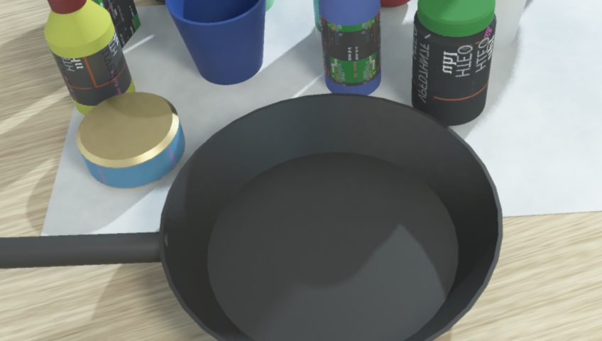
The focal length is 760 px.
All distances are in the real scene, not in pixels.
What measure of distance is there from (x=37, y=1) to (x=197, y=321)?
0.47 meters

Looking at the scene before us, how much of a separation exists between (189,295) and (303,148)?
0.556ft

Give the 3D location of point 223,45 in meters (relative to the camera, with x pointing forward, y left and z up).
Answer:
(0.650, 0.066, 0.106)

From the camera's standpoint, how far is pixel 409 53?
0.70 meters

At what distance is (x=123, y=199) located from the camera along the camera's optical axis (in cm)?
61.8

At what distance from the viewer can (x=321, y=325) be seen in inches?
20.63

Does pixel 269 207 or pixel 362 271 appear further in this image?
pixel 269 207

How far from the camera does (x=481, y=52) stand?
0.58 metres

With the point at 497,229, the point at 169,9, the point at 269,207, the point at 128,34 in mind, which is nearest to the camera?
the point at 497,229

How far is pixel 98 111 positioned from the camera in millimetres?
637

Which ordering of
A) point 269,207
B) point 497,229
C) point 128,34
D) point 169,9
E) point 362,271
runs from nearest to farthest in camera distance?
point 497,229 → point 362,271 → point 269,207 → point 169,9 → point 128,34

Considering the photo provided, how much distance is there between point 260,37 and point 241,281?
0.758 ft

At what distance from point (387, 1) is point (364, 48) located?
0.368 feet

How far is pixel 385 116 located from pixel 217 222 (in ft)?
0.51

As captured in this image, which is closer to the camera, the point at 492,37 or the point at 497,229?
the point at 497,229

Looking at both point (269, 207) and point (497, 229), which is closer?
point (497, 229)

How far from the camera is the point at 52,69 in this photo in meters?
0.73

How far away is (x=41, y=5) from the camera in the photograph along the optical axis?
0.80 m

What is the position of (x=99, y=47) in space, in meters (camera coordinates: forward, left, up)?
(0.632, 0.167, 0.101)

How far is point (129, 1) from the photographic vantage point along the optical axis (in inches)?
28.93

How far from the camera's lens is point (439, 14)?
560mm

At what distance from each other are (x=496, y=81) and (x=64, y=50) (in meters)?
0.37

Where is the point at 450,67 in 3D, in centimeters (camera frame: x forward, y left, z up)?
(58.2, -11.4, 7.9)
